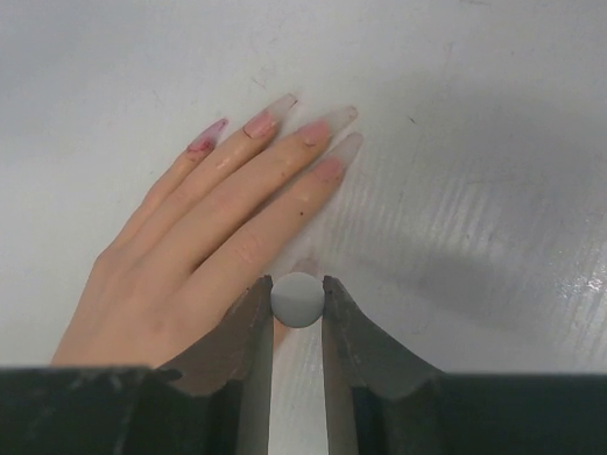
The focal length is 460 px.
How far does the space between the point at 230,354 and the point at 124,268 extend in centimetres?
11.3

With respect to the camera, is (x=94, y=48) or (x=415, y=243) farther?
(x=94, y=48)

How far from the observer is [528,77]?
5.73 inches

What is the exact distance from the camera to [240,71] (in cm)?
19.5

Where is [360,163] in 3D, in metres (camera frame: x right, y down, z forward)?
(0.021, -0.024, 0.170)

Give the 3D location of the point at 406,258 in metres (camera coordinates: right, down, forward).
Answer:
(0.037, 0.011, 0.162)

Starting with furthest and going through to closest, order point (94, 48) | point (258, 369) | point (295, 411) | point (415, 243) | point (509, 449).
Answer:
point (94, 48) > point (295, 411) > point (415, 243) > point (258, 369) > point (509, 449)

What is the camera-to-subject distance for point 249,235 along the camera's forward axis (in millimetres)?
167

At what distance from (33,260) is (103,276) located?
100 millimetres

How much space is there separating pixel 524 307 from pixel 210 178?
0.123 m

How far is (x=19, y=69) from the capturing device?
26.5 centimetres

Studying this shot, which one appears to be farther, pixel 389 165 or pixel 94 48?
pixel 94 48

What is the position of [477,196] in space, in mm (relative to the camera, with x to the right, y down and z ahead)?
(58, -10, 152)

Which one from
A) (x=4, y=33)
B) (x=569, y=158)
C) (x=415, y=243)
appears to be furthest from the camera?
(x=4, y=33)

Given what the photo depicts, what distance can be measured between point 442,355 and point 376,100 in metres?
0.094

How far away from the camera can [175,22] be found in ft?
0.694

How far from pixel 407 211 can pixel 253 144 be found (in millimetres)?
65

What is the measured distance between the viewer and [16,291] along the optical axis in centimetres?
26.5

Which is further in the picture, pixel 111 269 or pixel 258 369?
pixel 111 269

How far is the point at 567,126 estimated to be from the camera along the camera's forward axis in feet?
0.460

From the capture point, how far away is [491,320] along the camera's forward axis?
0.149 m

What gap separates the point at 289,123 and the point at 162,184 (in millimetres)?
61

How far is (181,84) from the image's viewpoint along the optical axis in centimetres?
20.9
